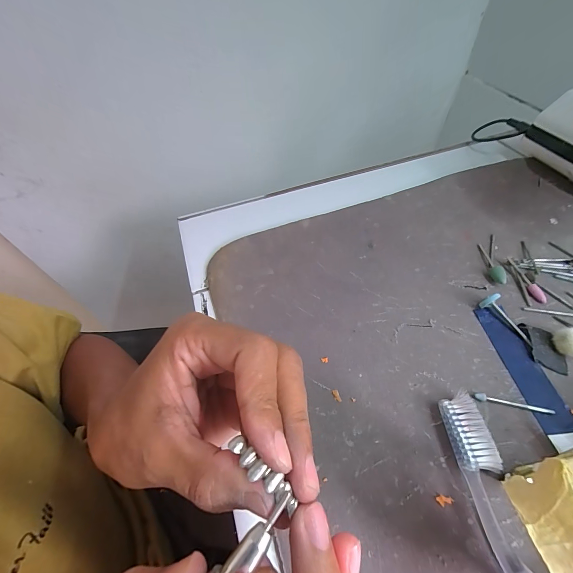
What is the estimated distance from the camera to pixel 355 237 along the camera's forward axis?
263 millimetres

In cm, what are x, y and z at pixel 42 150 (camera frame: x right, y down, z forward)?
(-31.8, -17.7, 37.2)

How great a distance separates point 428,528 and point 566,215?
0.939 ft

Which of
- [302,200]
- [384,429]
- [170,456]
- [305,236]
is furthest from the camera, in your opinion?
[302,200]

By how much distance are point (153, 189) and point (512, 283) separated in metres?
0.492

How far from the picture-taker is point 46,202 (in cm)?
42.8

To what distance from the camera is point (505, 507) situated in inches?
5.70

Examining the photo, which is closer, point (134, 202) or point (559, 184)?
point (559, 184)

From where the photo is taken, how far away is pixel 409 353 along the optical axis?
19.6cm

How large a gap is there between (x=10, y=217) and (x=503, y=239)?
629 mm

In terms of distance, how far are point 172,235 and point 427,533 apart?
21.58 inches

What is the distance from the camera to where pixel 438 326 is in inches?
8.11

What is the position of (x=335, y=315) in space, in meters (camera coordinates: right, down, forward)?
(0.037, 0.022, 0.217)

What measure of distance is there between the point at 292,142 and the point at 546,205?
0.382 m

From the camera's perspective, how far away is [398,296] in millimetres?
224

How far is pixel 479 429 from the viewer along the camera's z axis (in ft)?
0.514

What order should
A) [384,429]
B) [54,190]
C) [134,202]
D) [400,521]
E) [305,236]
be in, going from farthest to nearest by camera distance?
1. [134,202]
2. [54,190]
3. [305,236]
4. [384,429]
5. [400,521]

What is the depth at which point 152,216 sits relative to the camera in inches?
20.08

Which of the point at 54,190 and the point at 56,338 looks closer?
the point at 56,338

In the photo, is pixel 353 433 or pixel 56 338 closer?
pixel 353 433

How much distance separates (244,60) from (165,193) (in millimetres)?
264

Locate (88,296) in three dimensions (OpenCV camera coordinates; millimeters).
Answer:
(-394, 19, 567)

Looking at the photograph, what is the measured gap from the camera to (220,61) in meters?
0.288
